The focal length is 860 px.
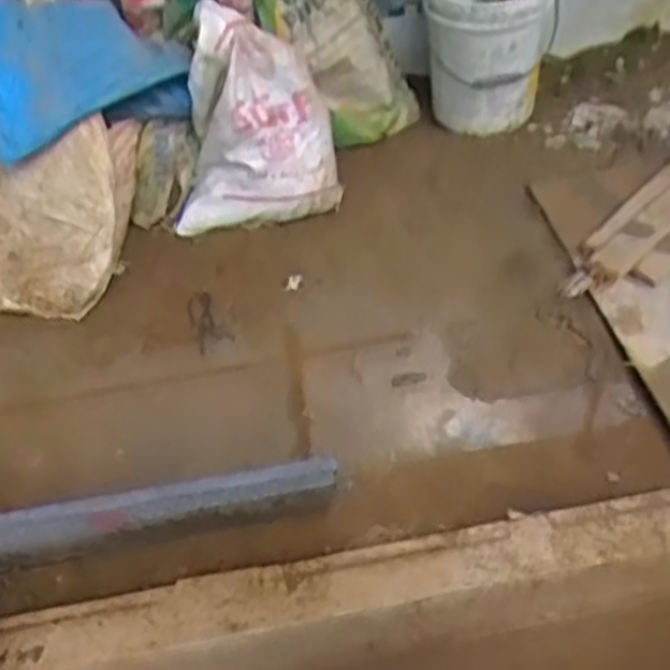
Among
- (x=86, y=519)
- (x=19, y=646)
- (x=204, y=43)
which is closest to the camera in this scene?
(x=86, y=519)

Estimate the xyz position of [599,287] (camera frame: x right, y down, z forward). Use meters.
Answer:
(0.538, -0.093, 1.795)

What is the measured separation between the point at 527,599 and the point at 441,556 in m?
0.166

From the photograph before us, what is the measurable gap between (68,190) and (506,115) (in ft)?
3.180

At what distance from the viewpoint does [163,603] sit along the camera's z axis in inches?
53.78

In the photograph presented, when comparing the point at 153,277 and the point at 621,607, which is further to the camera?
the point at 153,277

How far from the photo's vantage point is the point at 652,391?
1.643m

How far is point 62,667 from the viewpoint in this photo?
1.308 m

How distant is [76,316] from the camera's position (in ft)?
5.862

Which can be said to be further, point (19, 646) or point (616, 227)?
point (616, 227)

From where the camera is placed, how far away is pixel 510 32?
5.734 feet

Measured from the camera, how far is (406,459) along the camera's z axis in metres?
1.473

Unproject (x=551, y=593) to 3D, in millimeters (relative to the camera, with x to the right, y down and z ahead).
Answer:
(363, 433, 1421)

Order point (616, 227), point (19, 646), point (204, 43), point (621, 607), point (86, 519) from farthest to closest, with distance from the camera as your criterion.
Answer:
point (616, 227)
point (204, 43)
point (621, 607)
point (19, 646)
point (86, 519)

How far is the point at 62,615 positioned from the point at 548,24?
4.975 ft

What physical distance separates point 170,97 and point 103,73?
0.140 metres

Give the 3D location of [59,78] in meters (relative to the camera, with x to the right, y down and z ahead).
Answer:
(-0.541, -0.497, 1.732)

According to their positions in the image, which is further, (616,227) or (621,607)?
(616,227)

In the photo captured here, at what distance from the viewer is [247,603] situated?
4.405 ft

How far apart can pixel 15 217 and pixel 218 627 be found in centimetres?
101.5

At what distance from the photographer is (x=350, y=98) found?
2.029 metres

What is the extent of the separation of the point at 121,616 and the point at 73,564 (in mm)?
151

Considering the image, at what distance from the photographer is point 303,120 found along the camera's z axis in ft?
6.019
